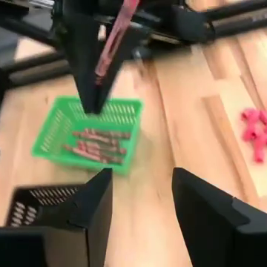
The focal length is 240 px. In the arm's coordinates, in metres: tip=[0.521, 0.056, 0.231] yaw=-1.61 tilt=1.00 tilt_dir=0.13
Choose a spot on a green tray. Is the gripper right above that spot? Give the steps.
Green tray: at (55, 133)
Where the gripper would land: (180, 257)
Error right in the image ≈ -0.176 m
Error up in the image ≈ 0.186 m
Image right, in the arm's axes = (cos(yaw), sin(yaw)) = (cos(-1.61), sin(-1.61)) = (-0.039, -0.999)
Image up, in the arm's axes = (-sin(yaw), cos(yaw)) = (0.999, -0.039)
Move = error right · image right + error up · image up = -0.176 · (-0.039, -0.999) + 0.186 · (0.999, -0.039) = (0.193, 0.169) m
Goal = tip + move = (0.521, 0.056) + (0.193, 0.169) = (0.714, 0.225) m
Distance to move = √(0.193² + 0.169²) = 0.257 m
Lined up (within 0.02 m)? 0.257 ≥ 0.02, so no
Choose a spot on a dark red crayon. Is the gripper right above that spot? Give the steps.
Dark red crayon: at (110, 39)
Where the gripper would land: (180, 257)
Error right in the image ≈ -0.022 m
Error up in the image ≈ 0.123 m
Image right, in the arm's axes = (cos(yaw), sin(yaw)) = (cos(-1.61), sin(-1.61)) = (-0.039, -0.999)
Image up, in the arm's axes = (-sin(yaw), cos(yaw)) = (0.999, -0.039)
Move = error right · image right + error up · image up = -0.022 · (-0.039, -0.999) + 0.123 · (0.999, -0.039) = (0.124, 0.017) m
Goal = tip + move = (0.521, 0.056) + (0.124, 0.017) = (0.645, 0.073) m
Distance to move = √(0.124² + 0.017²) = 0.125 m
Lined up (within 0.02 m)? 0.125 ≥ 0.02, so no
